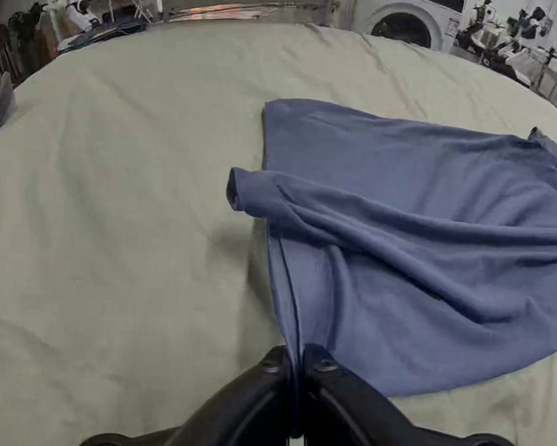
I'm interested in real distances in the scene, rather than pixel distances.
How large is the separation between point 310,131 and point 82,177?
9.38 inches

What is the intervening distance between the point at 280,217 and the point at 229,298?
0.063 metres

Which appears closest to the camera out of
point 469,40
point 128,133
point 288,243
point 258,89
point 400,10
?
point 288,243

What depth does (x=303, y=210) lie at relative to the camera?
177mm

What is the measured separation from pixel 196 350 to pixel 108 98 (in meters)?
0.371

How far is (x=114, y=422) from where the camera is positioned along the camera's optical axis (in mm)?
107

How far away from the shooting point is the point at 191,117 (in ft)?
0.918

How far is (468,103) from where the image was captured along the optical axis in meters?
0.398

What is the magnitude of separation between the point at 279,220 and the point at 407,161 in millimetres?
158

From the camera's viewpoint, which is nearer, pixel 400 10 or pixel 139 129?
pixel 139 129

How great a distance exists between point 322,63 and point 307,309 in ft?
1.446

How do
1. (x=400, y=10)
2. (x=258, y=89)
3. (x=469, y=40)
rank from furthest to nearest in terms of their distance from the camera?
(x=469, y=40)
(x=400, y=10)
(x=258, y=89)

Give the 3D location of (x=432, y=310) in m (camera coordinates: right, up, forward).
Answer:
(0.105, -0.060, 0.154)

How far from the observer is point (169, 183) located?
0.217 meters

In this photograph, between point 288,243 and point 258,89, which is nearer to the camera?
point 288,243

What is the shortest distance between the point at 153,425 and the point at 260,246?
0.137m

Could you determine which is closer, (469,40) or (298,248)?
(298,248)

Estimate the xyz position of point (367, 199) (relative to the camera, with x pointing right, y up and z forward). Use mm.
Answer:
(66, 18, 189)

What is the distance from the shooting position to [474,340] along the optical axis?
143 millimetres

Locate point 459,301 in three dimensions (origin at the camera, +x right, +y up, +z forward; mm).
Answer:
(128, -55, 153)

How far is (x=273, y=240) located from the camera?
0.180 m

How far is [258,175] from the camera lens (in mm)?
184

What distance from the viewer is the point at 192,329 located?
148 mm
